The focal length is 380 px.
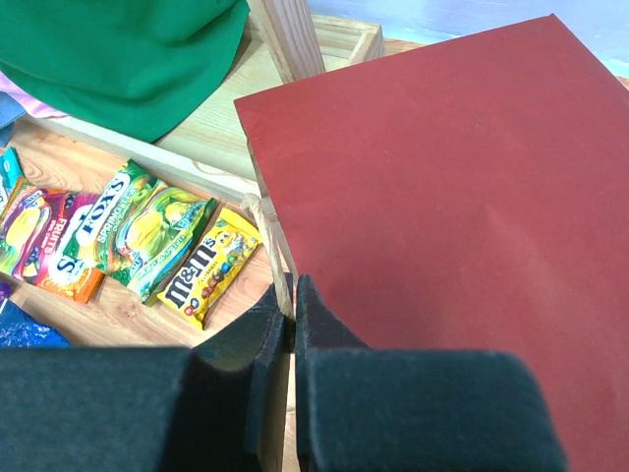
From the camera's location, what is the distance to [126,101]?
0.484 metres

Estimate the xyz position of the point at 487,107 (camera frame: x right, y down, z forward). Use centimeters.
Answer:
(10.9, -7.8, 23.5)

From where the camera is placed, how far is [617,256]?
17.5cm

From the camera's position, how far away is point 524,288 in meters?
0.170

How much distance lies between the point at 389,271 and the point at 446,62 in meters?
0.169

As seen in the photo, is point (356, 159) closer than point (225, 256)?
Yes

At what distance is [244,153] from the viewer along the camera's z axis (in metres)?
0.460

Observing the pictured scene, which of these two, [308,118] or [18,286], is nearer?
[308,118]

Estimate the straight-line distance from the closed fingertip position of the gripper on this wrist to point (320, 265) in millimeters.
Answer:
35

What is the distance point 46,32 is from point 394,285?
453 millimetres

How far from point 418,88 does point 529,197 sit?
0.104 meters

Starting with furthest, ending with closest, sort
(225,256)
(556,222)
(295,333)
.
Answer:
(225,256), (556,222), (295,333)

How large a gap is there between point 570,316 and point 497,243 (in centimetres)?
4.3

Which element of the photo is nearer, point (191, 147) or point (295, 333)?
point (295, 333)

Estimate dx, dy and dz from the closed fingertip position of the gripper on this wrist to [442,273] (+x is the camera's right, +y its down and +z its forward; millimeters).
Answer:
(67, -1, 29)

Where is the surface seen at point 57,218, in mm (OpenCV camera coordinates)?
(-310, -18, 462)

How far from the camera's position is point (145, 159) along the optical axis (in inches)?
17.65

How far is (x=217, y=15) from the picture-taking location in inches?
18.39

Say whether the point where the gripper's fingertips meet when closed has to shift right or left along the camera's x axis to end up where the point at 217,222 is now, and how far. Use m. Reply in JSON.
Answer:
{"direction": "left", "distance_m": 0.097}

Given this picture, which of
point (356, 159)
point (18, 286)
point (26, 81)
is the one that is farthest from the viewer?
point (18, 286)

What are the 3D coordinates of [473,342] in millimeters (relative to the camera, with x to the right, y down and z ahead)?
(68, 46, 160)

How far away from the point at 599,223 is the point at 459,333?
0.303 feet

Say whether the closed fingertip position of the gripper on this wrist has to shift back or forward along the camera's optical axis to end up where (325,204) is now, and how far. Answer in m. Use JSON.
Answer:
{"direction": "forward", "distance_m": 0.054}

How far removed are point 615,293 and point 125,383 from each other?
20.2cm

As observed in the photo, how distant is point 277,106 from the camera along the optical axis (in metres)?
0.253

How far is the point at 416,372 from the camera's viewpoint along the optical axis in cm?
3.2

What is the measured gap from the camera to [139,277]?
0.416 meters
